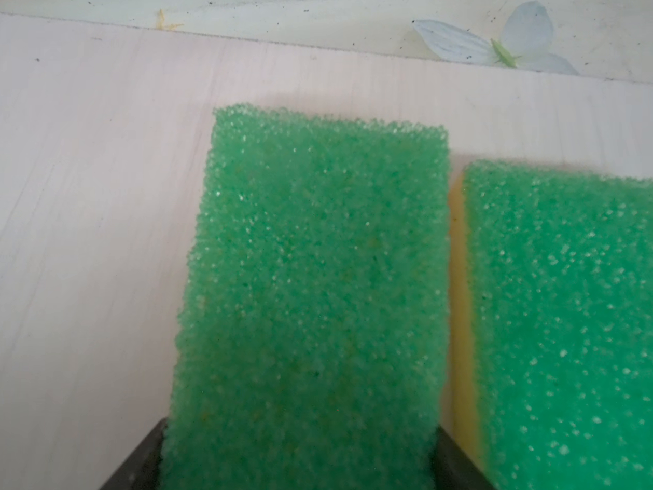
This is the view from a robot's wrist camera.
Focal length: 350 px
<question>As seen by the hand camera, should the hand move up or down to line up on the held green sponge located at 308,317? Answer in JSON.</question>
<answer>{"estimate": "up"}</answer>
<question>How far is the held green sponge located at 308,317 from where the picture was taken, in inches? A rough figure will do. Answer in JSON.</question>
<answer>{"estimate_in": 3}</answer>
